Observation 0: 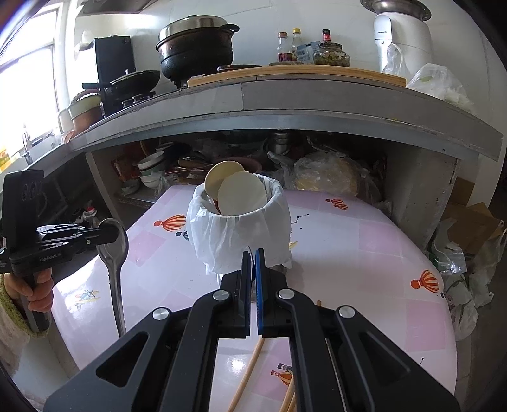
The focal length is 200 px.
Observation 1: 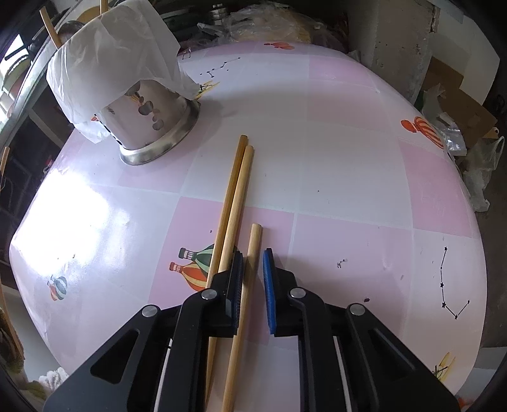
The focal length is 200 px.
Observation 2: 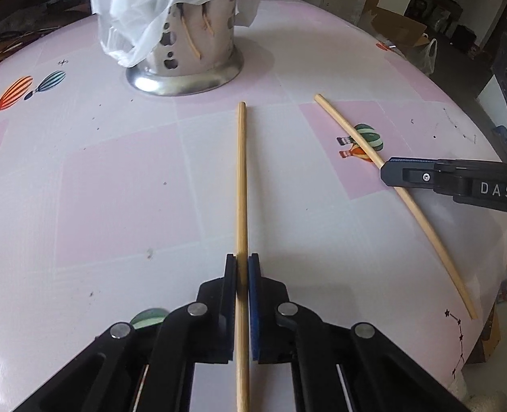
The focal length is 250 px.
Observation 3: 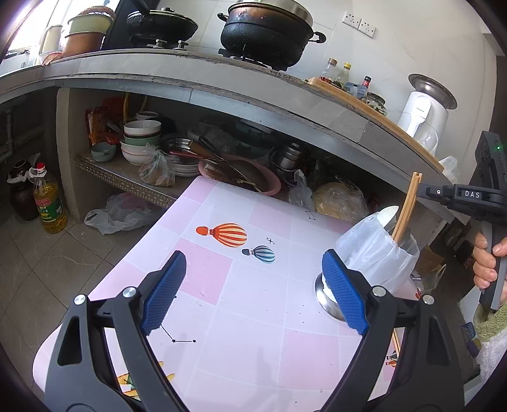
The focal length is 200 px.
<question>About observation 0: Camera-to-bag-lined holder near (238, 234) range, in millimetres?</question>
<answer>199 millimetres</answer>
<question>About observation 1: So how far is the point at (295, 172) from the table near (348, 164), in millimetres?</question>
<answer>48 millimetres</answer>
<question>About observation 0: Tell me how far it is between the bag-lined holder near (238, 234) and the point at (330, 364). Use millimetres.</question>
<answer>164 millimetres</answer>
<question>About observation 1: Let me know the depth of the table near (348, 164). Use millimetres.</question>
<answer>149 millimetres</answer>
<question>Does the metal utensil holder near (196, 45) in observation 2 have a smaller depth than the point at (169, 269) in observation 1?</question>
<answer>no</answer>
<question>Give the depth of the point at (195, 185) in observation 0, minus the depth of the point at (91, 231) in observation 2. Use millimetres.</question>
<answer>462 millimetres</answer>
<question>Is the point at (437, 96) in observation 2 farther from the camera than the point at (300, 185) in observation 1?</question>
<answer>yes</answer>
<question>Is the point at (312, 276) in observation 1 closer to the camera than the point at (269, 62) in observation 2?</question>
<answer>yes</answer>
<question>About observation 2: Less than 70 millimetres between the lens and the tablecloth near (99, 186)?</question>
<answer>no</answer>
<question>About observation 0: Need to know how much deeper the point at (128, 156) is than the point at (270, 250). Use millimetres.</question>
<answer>760 millimetres</answer>
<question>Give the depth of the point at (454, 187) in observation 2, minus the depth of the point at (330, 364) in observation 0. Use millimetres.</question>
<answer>64 millimetres</answer>
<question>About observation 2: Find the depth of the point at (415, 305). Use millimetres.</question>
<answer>134 millimetres</answer>
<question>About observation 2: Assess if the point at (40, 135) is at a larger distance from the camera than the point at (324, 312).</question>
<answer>yes</answer>
